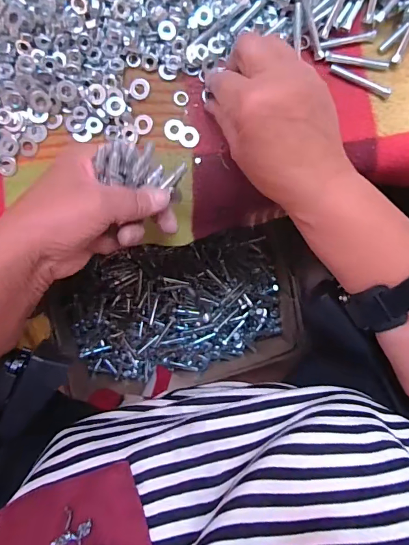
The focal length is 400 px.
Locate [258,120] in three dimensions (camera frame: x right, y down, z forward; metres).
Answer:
(0.036, -0.102, 0.268)

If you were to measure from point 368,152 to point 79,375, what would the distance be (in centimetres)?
60.6

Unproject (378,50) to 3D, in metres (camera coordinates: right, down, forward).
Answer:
(0.154, -0.196, 0.353)

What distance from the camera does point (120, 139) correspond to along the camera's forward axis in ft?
1.163

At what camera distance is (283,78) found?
26.5cm

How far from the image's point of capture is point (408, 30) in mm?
339

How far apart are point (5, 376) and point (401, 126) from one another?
0.384 metres

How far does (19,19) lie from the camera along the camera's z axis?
313 millimetres

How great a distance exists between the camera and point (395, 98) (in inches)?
14.11

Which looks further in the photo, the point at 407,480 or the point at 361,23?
the point at 361,23

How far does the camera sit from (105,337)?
71.3 cm

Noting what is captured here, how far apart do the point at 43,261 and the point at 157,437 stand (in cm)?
15.1

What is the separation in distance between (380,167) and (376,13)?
0.427 feet

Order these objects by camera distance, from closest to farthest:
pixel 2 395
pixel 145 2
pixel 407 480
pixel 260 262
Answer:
pixel 407 480, pixel 2 395, pixel 145 2, pixel 260 262

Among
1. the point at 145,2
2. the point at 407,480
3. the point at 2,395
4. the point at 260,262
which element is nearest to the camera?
the point at 407,480

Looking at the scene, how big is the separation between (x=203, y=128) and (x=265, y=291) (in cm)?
42.2

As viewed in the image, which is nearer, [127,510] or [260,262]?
[127,510]

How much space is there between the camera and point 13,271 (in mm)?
254

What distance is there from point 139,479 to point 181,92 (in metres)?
0.307

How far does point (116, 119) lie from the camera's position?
35.1 centimetres

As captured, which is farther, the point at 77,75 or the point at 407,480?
the point at 77,75

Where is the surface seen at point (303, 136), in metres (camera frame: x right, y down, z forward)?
(0.069, -0.094, 0.277)

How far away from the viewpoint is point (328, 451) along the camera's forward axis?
0.270m
